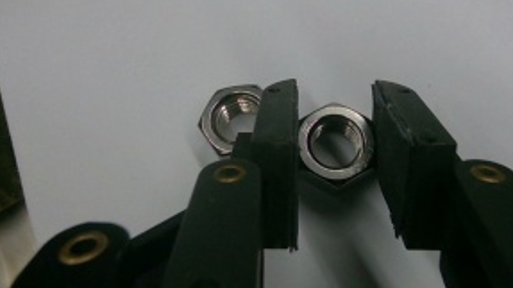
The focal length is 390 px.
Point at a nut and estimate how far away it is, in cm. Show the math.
Position in the image: (235, 101)
Edge pixels: (209, 143), (246, 84)
Size in pixels = √((246 - 209)² + (143 - 84)²) = 70 px
Actual size ≈ 1.8 cm
Depth = focal length · actual size / size in pixels = 390 · 1.8 / 70 = 10.0 cm
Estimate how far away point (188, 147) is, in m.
0.118
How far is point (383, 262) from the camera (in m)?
0.100
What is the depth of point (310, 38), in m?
0.134
